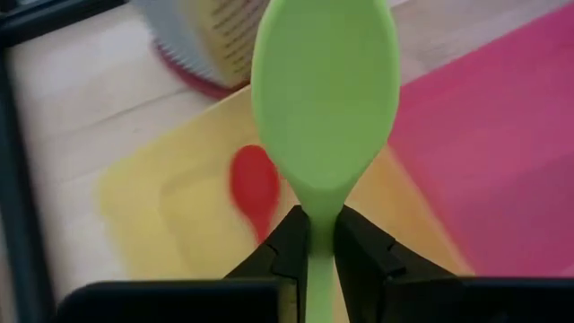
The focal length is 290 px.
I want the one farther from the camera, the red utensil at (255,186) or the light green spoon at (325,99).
the red utensil
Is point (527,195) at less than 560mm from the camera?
yes
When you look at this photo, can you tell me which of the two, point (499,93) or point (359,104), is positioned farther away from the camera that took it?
point (499,93)
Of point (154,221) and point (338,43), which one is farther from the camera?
point (154,221)
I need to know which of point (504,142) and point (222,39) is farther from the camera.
point (504,142)
